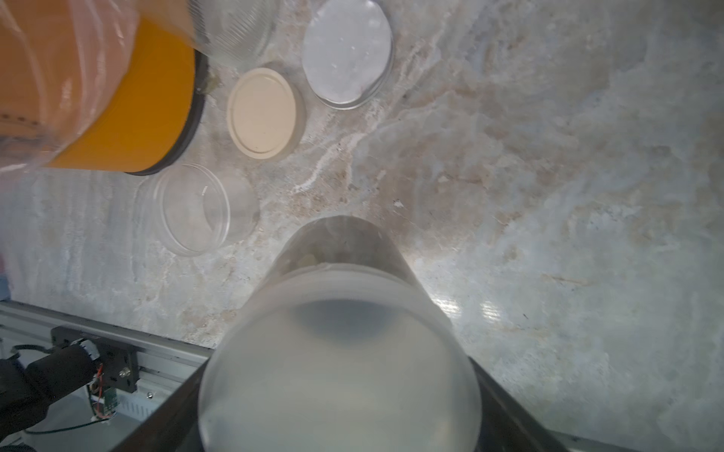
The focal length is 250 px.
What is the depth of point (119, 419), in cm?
41.2
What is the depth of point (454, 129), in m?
0.213
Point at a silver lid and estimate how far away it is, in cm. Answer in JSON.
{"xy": [348, 36], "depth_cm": 22.5}
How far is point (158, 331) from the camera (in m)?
0.362
